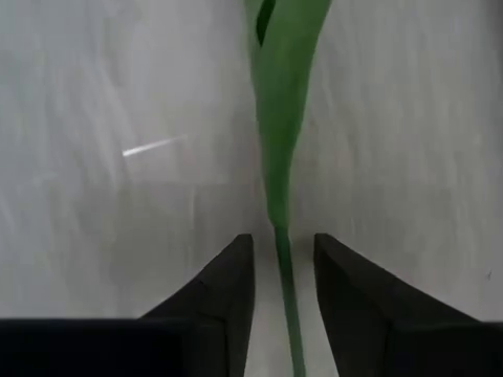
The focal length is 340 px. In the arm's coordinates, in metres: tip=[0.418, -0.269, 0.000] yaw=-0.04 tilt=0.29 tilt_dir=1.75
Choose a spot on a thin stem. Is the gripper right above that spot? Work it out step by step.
Thin stem: pixel (284, 283)
Spot straight below the gripper: (286, 248)
Error right in the picture: about -0.002 m
Error up in the picture: about -0.012 m
Picture right, in the arm's axes = (cos(yaw), sin(yaw)) = (cos(-0.04), sin(-0.04)) = (0.999, -0.040)
Picture up, in the arm's axes = (-sin(yaw), cos(yaw)) = (0.040, 0.999)
Move = error right * picture right + error up * picture up = -0.002 * (0.999, -0.040) + (-0.012) * (0.040, 0.999) = (-0.002, -0.012) m
Goal = tip + move = (0.418, -0.269) + (-0.002, -0.012) = (0.416, -0.281) m
Length of the move = sqrt((-0.002)^2 + (-0.012)^2) = 0.012 m
Lined up (within 0.02 m)? 0.012 < 0.02, so yes
